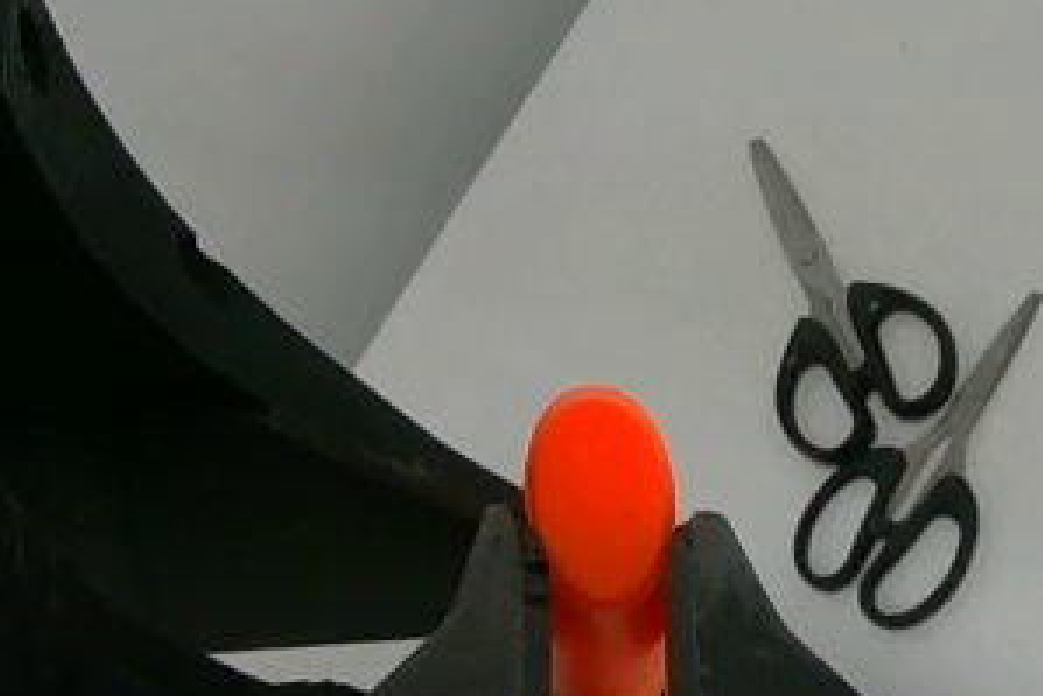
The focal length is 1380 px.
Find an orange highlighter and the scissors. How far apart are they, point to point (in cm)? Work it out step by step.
Orange highlighter: pixel (596, 477), depth: about 14.1 cm
Scissors: pixel (915, 480), depth: about 43.2 cm
Gap in the image plane: about 9.7 cm
Depth gap = 43.2 - 14.1 = 29.1 cm
Total distance = sqrt(gap in the image plane^2 + depth gap^2) = sqrt(9.7^2 + 29.1^2) = 30.7 cm
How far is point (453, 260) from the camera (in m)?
0.629
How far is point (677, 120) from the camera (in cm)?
58.5
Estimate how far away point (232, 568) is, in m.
0.168
